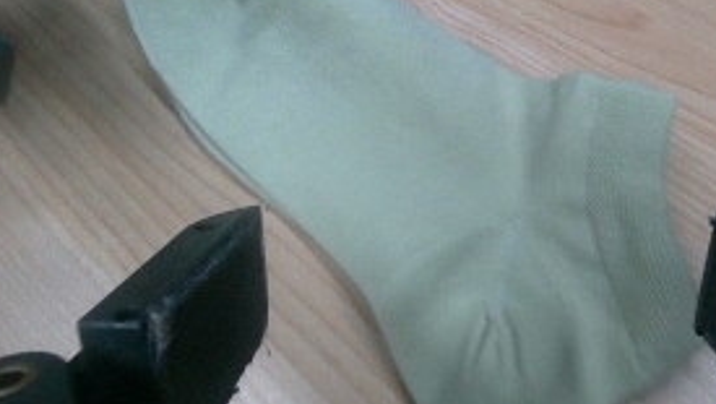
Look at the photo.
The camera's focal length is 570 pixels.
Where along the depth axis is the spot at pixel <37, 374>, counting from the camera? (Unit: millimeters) 66 mm
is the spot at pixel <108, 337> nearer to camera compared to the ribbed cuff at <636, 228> Yes
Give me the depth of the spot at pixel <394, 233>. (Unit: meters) 0.156 m
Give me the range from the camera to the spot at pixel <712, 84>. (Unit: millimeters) 160 mm
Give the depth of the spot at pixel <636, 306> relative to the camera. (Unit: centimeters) 12.9 cm
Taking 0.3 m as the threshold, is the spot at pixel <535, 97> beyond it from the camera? No
